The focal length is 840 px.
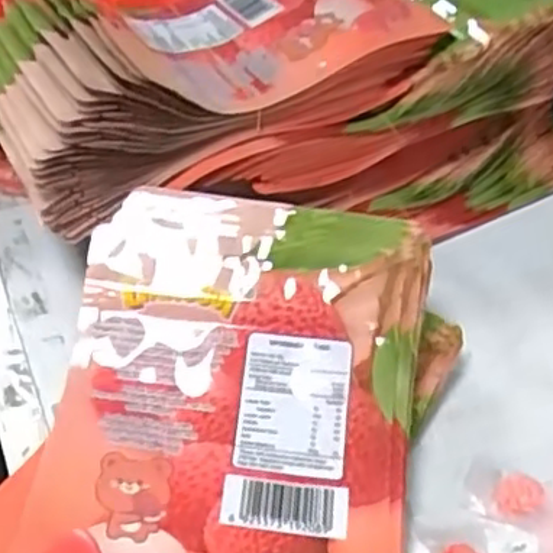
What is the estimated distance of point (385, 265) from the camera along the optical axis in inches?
16.16

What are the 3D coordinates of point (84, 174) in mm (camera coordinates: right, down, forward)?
(-104, -55, 451)

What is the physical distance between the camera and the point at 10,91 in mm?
479

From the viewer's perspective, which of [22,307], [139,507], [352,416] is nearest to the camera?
[139,507]

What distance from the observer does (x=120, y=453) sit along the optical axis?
37.3 centimetres

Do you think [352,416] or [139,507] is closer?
[139,507]

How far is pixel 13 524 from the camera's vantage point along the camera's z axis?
349mm

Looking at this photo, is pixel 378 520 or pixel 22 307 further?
pixel 22 307

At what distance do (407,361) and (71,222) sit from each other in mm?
203

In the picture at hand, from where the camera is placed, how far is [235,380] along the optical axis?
0.40m

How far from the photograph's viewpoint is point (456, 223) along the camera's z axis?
0.56 m

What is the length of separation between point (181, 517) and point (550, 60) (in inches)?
14.35

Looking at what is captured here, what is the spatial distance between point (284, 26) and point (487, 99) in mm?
133

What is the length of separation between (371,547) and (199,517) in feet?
0.24

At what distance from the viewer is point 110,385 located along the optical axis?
0.40 meters

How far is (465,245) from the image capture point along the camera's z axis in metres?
0.55

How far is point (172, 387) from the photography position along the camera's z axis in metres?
0.40

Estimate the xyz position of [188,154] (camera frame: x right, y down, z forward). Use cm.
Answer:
(-4.9, -6.8, 47.1)

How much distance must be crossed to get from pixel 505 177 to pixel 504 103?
0.06m

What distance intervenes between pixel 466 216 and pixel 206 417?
25.8 cm

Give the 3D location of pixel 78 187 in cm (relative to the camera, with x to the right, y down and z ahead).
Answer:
(-10.8, -4.9, 45.5)

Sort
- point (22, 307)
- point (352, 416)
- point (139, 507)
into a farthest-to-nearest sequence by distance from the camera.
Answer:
point (22, 307) → point (352, 416) → point (139, 507)

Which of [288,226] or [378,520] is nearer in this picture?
[378,520]
